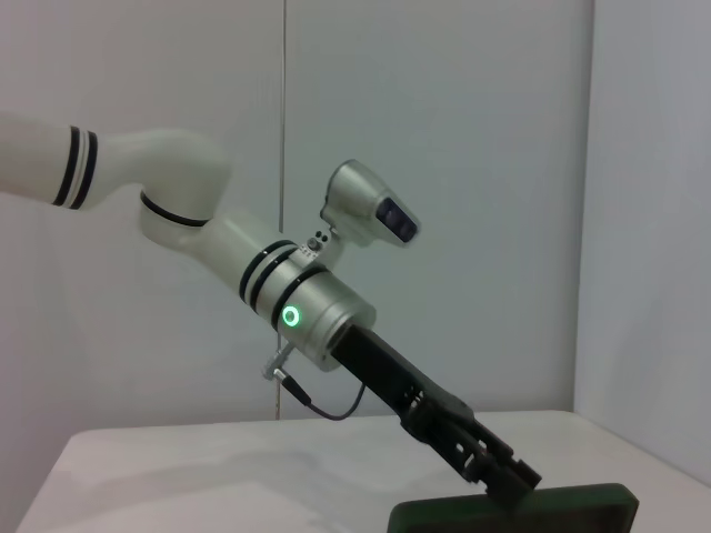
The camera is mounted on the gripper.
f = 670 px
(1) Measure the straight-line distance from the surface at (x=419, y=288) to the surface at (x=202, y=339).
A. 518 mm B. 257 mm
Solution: B. 257 mm
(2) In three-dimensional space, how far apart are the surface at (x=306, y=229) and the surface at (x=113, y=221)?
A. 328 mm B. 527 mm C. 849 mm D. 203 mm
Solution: D. 203 mm
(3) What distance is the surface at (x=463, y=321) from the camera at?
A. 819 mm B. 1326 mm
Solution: A. 819 mm
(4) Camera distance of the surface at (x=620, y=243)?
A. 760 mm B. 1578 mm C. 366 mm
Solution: A. 760 mm
